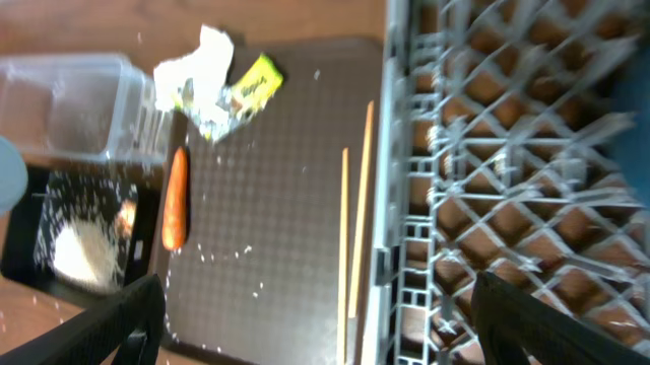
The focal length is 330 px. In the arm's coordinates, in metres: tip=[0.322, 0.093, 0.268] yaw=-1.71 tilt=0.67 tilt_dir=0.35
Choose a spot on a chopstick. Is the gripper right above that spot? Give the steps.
Chopstick: pixel (360, 228)
Where the gripper would land: (411, 250)
Offset right in the picture ≈ -0.055 m
Offset up in the picture ≈ 0.023 m
Picture right, in the arm's axes = (cos(yaw), sin(yaw)) = (cos(-1.71), sin(-1.71)) = (-0.139, -0.990)
Picture up, in the arm's axes = (-sin(yaw), cos(yaw)) = (0.990, -0.139)
Move = offset right · picture right + offset up · picture up = -0.055 · (-0.139, -0.990) + 0.023 · (0.990, -0.139) = (0.030, 0.051) m
New position = tip + move = (0.322, 0.093) + (0.030, 0.051) = (0.352, 0.144) m
Distance to move = √(0.030² + 0.051²) = 0.059 m
Lined up (within 0.02 m)? 0.059 ≥ 0.02, so no
